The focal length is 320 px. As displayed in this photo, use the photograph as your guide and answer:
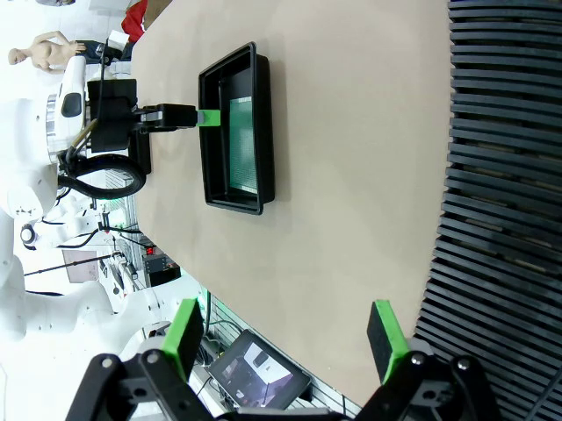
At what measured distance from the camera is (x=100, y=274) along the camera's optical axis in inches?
107.80

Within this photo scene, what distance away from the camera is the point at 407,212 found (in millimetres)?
233

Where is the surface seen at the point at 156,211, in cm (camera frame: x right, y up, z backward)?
(-31.5, 1.8, -75.3)

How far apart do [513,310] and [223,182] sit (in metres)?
0.380

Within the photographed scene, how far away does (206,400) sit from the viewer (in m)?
1.063

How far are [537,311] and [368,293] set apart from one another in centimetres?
15.7

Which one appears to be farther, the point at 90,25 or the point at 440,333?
the point at 90,25

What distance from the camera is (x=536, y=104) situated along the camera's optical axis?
125 mm

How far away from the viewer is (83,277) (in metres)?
2.635

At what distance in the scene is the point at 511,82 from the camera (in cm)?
13.5

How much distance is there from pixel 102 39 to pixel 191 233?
11.124 feet

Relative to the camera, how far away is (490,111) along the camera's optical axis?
0.149 m

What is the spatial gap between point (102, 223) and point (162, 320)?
1.175 meters

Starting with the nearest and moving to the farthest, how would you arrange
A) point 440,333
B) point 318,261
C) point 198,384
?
point 440,333 < point 318,261 < point 198,384

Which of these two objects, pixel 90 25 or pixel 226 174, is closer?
pixel 226 174

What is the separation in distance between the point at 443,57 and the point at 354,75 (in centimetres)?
8.4

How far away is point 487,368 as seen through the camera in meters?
0.164

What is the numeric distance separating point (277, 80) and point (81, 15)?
3.650 metres

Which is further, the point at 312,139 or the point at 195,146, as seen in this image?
the point at 195,146

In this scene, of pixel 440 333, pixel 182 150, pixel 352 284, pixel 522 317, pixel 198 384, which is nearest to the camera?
pixel 522 317

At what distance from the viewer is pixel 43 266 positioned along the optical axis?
2.451 metres

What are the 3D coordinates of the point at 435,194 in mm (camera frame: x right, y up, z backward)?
(114, 18, -211)

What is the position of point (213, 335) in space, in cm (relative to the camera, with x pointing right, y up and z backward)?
(-21.5, -37.2, -94.0)
